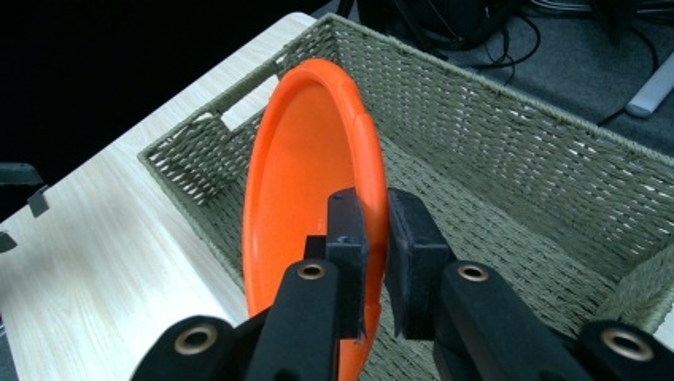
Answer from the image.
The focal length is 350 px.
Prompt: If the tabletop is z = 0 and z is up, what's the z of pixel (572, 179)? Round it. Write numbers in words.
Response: six centimetres

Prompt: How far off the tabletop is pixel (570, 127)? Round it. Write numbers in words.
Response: eleven centimetres

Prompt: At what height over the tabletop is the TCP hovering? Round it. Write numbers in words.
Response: twenty-four centimetres

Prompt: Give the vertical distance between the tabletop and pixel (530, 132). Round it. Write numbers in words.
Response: eight centimetres

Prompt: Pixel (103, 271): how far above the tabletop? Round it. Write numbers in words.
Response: zero centimetres

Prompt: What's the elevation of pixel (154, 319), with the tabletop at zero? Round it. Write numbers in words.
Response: zero centimetres

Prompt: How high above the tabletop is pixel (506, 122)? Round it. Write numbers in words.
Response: eight centimetres

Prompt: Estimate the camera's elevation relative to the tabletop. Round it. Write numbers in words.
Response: thirty-four centimetres

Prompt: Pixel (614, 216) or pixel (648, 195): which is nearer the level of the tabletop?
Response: pixel (614, 216)

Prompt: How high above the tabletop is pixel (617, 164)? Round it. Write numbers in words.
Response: nine centimetres

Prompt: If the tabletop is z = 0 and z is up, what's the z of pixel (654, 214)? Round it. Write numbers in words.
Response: six centimetres

